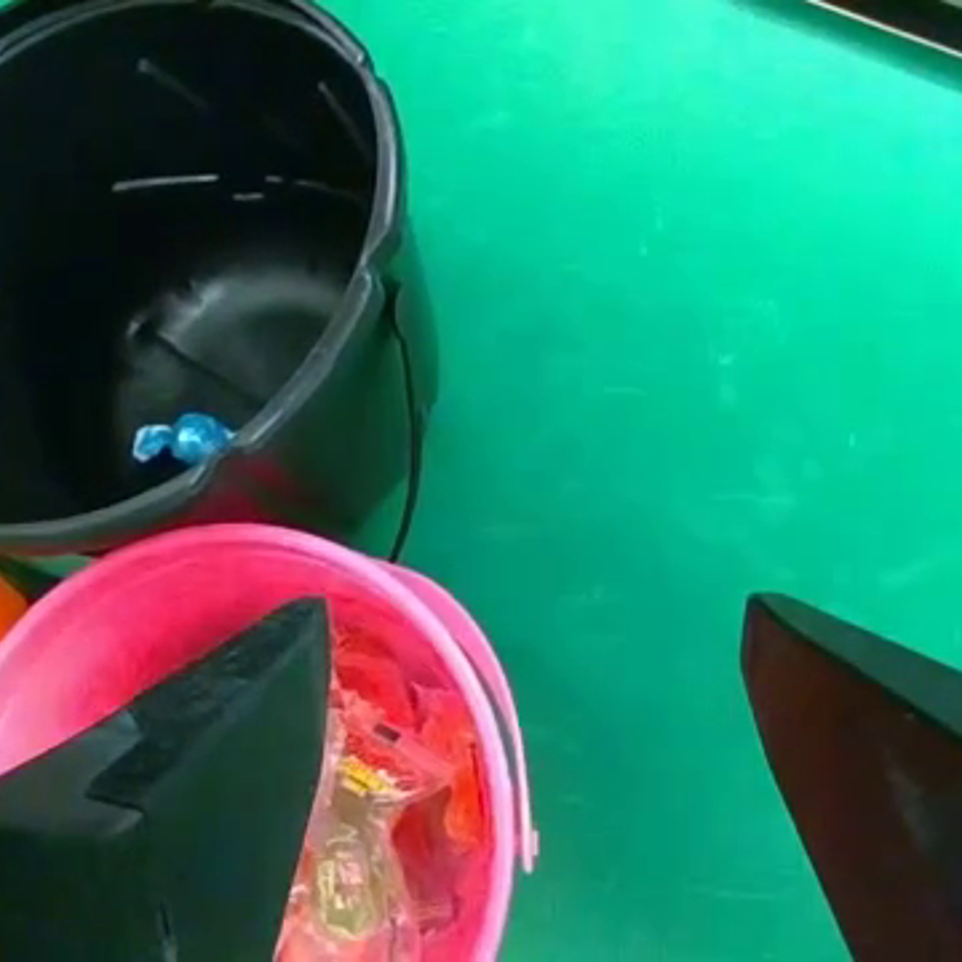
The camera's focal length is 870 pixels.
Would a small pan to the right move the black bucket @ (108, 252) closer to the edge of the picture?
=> yes
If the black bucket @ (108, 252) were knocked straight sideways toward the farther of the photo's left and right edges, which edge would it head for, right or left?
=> right
